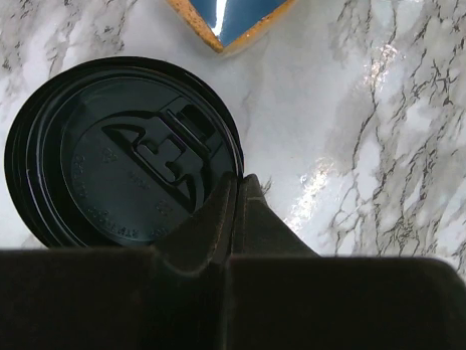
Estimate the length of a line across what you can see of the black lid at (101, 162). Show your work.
Physical span ≈ 9.0 cm
Edges: (24, 220), (205, 84)
Apparent span = √((205 - 24)² + (220 - 84)²) = 226 px
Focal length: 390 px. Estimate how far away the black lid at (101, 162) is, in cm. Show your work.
Distance from the camera = focal length × physical span / apparent span = 390 × 9.0 / 226 = 15.5 cm
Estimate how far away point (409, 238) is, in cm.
22.7
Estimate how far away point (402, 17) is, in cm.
20.2
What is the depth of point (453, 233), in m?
0.23
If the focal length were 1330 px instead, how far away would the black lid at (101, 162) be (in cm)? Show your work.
Distance from the camera = focal length × physical span / apparent span = 1330 × 9.0 / 226 = 53.0 cm
